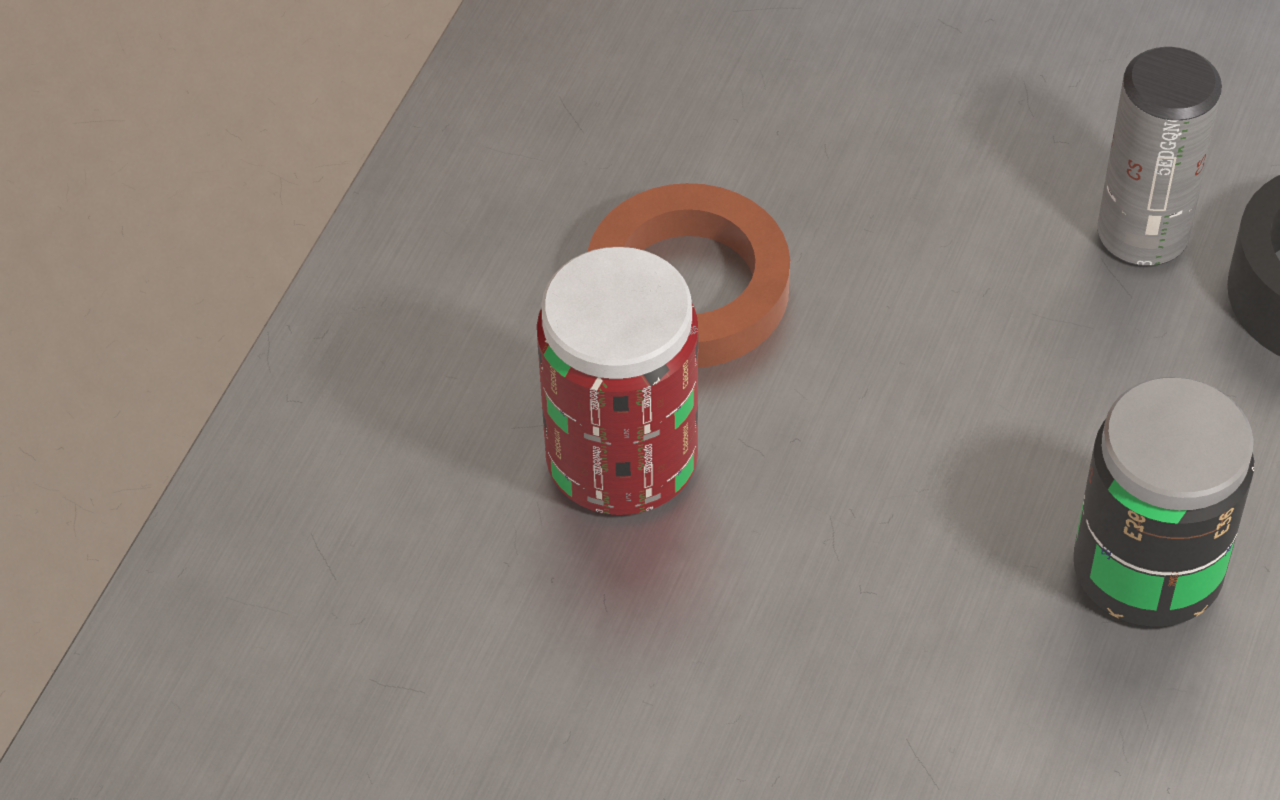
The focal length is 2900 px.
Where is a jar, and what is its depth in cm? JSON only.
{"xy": [619, 380], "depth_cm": 147.1}
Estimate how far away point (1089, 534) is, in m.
1.50
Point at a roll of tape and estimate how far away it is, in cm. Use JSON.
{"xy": [723, 226], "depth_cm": 166.7}
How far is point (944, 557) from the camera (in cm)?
155.1
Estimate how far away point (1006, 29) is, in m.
1.78
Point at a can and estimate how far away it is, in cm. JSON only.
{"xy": [1158, 155], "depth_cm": 158.3}
